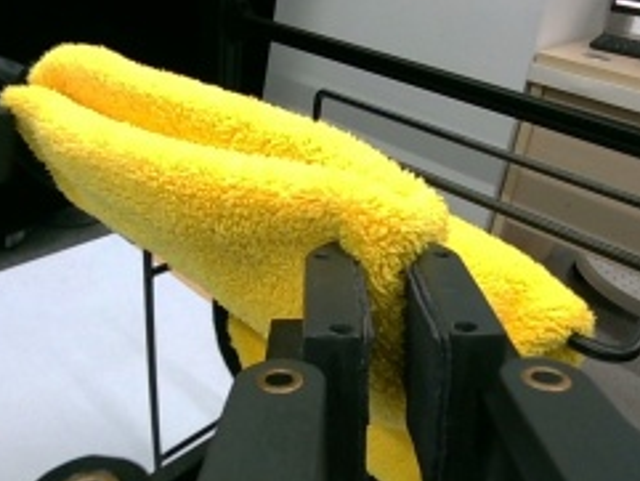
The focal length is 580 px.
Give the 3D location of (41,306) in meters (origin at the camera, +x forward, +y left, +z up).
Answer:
(0.538, 0.260, -0.062)

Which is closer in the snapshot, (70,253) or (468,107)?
(70,253)

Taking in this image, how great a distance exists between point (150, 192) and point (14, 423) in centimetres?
36.8

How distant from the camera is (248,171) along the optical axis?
0.123 metres

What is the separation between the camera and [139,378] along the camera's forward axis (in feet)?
1.544

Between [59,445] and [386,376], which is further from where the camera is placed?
[59,445]

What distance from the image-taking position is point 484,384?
0.075 m

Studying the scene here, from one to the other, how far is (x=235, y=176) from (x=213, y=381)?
0.384 meters

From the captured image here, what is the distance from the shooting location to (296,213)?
0.115 metres

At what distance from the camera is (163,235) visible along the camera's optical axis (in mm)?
138

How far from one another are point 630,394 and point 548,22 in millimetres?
925

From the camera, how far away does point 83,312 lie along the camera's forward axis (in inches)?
21.14

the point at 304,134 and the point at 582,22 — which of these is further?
the point at 582,22

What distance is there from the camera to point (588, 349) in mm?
129

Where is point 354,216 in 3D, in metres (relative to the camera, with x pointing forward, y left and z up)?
(0.108, -0.006, 0.004)

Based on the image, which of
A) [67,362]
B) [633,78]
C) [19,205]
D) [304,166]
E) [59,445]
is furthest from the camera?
[19,205]

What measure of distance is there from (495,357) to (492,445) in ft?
0.036

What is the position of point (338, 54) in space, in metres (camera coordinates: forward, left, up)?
(1.274, -0.041, 0.409)

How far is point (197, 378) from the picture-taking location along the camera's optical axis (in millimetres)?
477

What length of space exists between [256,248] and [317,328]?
0.168 feet

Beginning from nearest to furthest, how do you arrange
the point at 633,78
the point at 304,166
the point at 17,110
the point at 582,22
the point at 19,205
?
the point at 304,166, the point at 17,110, the point at 633,78, the point at 582,22, the point at 19,205

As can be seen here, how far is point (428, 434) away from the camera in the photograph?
81mm

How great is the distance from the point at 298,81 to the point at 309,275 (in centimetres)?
179.9
